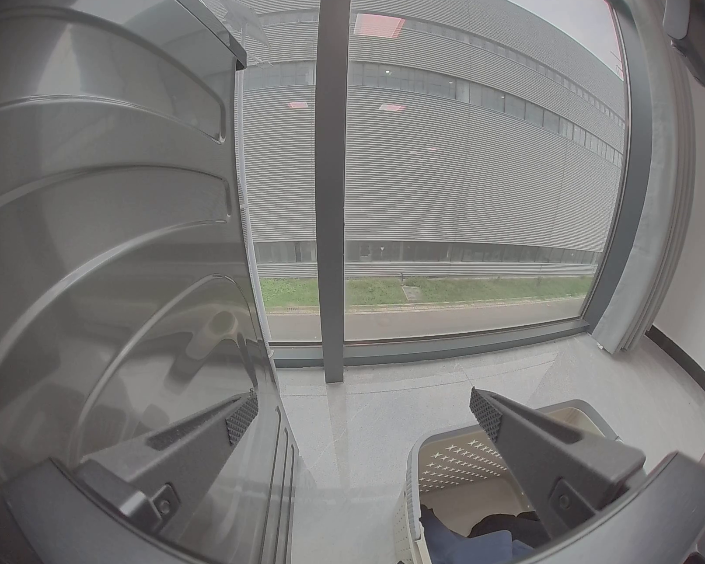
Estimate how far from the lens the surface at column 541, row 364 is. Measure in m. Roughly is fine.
about 0.79 meters

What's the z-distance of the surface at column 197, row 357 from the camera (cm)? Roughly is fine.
about 17 centimeters

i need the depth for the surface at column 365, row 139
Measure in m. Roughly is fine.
about 0.59 meters

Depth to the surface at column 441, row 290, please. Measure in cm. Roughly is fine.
about 83 centimeters

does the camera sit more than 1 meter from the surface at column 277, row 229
no

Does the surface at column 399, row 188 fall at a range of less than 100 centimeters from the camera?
yes

